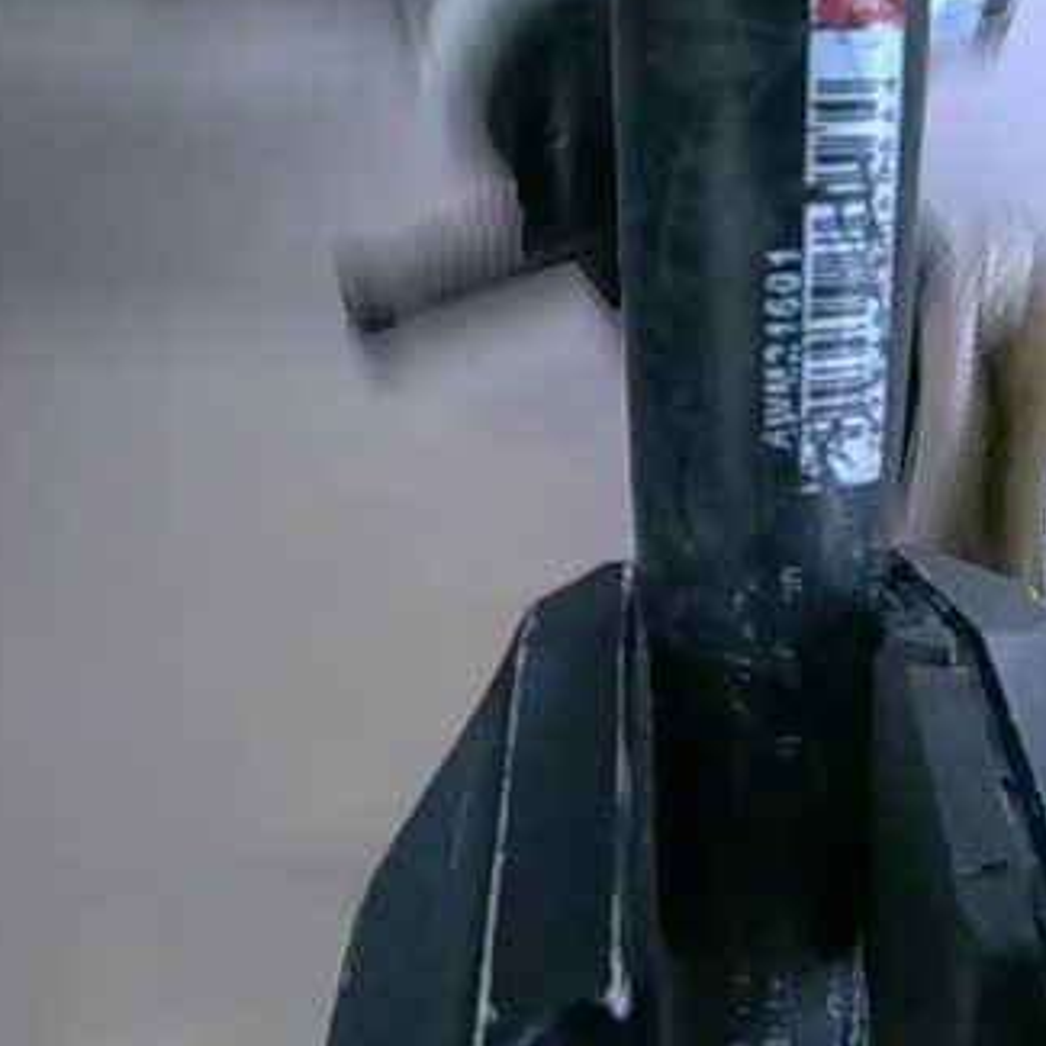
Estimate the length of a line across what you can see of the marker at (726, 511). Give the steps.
True size ≈ 1.7 cm
Edges: (635, 511), (893, 511)
Size in the image = 893 - 635 = 258 px
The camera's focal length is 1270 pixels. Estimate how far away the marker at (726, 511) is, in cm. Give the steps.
Distance = focal length * true size / size in the image = 1270 * 1.7 / 258 = 8.4 cm
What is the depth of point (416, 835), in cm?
6.8
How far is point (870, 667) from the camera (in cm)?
8.3
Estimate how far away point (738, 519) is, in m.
0.080
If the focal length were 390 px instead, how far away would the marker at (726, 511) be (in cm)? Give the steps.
Distance = focal length * true size / size in the image = 390 * 1.7 / 258 = 2.6 cm
